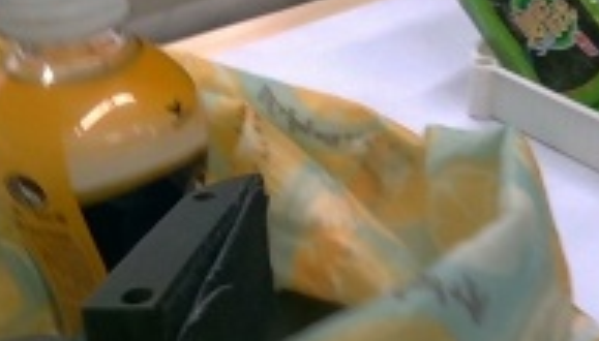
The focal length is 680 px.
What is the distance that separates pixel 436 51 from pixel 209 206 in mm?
437

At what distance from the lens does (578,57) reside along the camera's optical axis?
0.415 m

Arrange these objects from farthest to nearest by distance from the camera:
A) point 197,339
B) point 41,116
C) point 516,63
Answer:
point 516,63 > point 41,116 > point 197,339

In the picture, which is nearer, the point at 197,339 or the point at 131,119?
the point at 197,339

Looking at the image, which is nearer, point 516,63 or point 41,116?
point 41,116

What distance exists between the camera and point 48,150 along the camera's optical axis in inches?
7.20

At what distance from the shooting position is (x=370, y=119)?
0.829 feet

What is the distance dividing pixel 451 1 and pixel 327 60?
0.153 metres

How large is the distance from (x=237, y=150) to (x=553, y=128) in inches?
8.50

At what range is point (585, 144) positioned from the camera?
357 millimetres

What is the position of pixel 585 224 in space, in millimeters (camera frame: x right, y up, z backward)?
(147, -28, -328)

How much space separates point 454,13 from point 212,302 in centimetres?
52.1

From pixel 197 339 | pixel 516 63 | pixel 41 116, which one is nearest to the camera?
pixel 197 339

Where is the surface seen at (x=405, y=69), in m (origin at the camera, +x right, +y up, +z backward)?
(0.077, 0.072, -0.479)

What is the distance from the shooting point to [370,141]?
25.1 centimetres

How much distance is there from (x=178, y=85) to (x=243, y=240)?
11.7 cm

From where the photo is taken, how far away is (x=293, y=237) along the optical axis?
0.738 ft

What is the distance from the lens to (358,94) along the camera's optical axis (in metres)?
0.456

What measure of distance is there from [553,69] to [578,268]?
0.151 meters

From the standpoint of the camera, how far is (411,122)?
1.384 feet

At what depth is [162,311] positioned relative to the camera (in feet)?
0.221

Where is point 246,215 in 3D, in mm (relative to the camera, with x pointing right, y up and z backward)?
(-6, -6, -92)

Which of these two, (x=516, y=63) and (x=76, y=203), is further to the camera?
(x=516, y=63)
